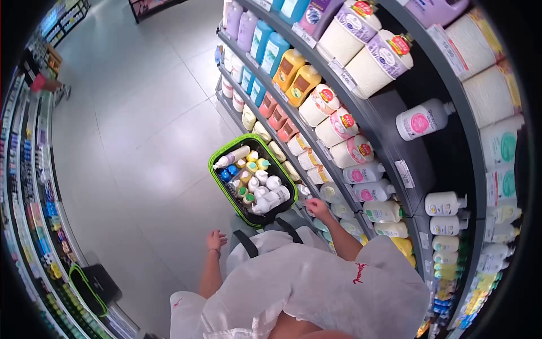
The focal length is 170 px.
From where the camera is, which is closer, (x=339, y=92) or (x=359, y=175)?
(x=339, y=92)

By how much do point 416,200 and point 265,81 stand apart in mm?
789

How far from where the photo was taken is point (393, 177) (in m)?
0.428

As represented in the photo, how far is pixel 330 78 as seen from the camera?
433 millimetres

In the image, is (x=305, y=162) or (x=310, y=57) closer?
(x=310, y=57)

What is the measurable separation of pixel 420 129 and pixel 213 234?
0.829m

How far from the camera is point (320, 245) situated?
0.491 meters

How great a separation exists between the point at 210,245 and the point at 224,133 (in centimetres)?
124.5

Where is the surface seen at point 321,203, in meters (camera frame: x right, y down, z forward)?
(0.229, 0.139, 0.651)

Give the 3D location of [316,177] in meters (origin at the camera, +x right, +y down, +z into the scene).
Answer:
(0.308, 0.053, 0.982)

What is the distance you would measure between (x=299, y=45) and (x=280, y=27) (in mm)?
99

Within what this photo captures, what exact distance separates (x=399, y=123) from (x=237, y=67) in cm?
87.8

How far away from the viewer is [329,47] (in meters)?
0.367

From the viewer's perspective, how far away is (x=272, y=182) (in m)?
1.048

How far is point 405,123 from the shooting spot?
396 millimetres

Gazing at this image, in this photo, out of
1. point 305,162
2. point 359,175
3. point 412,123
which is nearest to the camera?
point 412,123

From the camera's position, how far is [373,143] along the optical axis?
44.2 cm

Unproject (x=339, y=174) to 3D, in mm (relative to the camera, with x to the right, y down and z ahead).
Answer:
(335, 30, 716)

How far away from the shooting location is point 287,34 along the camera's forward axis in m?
0.439

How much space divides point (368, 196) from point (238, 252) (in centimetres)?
56.0

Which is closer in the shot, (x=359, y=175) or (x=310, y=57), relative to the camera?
(x=310, y=57)

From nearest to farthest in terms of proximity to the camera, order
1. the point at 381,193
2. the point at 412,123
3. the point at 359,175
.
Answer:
the point at 412,123, the point at 381,193, the point at 359,175

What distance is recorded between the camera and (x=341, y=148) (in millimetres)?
674
